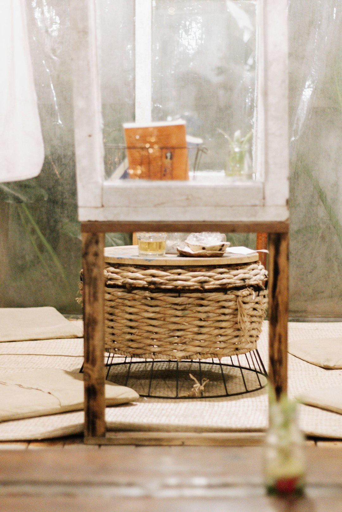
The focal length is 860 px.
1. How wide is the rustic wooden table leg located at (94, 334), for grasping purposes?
About 4 cm.
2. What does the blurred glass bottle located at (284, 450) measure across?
About 6 cm.
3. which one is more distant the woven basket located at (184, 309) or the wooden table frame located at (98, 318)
The woven basket.
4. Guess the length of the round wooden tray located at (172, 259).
About 42 cm.
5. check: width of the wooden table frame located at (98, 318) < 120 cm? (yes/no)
Yes.
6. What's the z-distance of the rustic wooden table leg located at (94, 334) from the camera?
About 198 cm.
